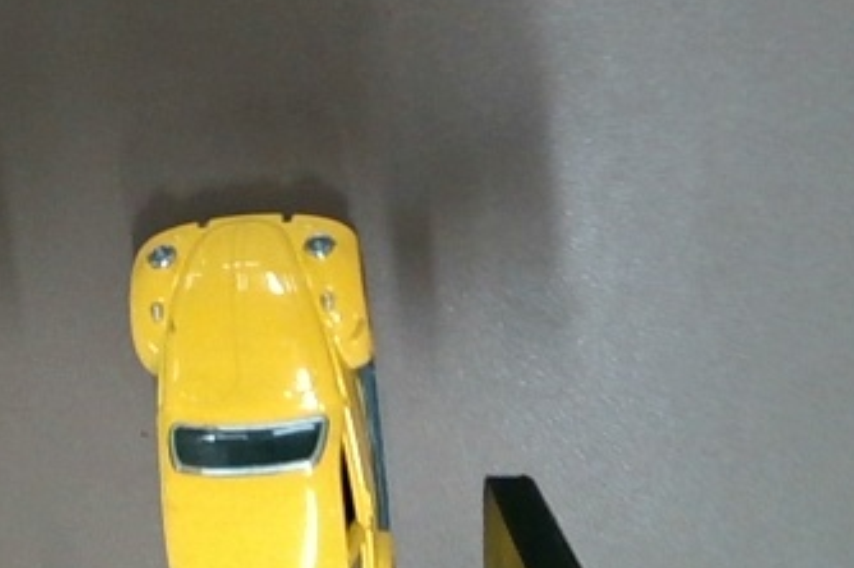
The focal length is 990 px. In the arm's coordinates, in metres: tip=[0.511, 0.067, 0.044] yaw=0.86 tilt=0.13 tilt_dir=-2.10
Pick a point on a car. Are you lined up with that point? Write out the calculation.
Car: pixel (262, 451)
Going straight down, the gripper lands at: (217, 497)
Error right in the picture ≈ 0.008 m
Error up in the picture ≈ 0.009 m
Picture right, in the arm's axes = (cos(yaw), sin(yaw)) = (cos(0.86), sin(0.86)) = (0.652, 0.758)
Picture up, in the arm's axes = (-sin(yaw), cos(yaw)) = (-0.758, 0.652)
Move = error right * picture right + error up * picture up = 0.008 * (0.652, 0.758) + 0.009 * (-0.758, 0.652) = (-0.002, 0.012) m
Target = tip + move = (0.511, 0.067) + (-0.002, 0.012) = (0.509, 0.079) m
Distance to move = sqrt((-0.002)^2 + 0.012^2) = 0.012 m
Lined up (within 0.02 m)? 0.012 < 0.02, so yes
